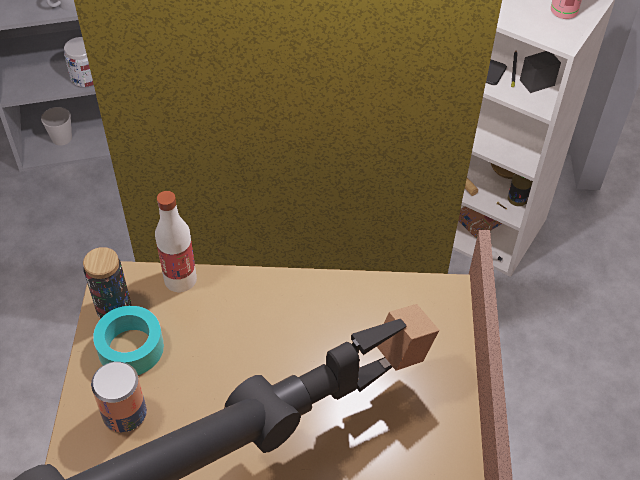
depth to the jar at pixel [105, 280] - 1.60m
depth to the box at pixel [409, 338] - 1.48m
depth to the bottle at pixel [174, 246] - 1.63m
